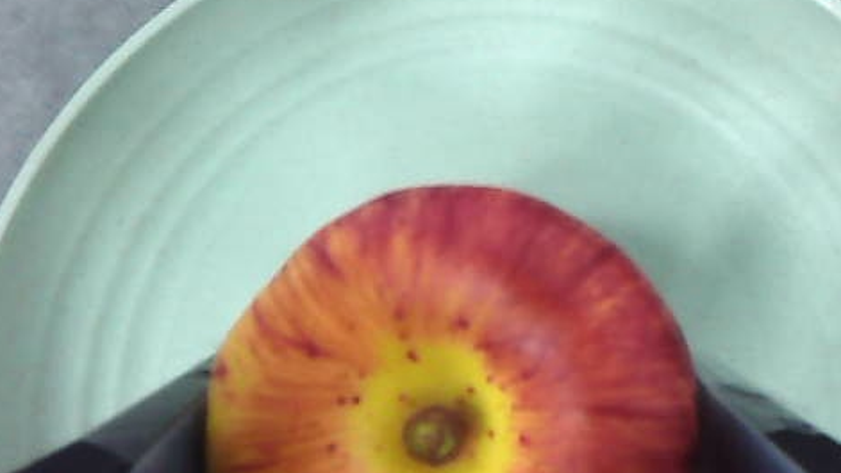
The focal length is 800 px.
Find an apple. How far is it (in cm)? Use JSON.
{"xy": [454, 390], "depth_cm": 9.4}
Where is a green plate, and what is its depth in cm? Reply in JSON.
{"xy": [609, 59], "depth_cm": 18.1}
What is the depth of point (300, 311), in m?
0.10
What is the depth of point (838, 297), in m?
0.16
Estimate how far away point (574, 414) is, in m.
0.09
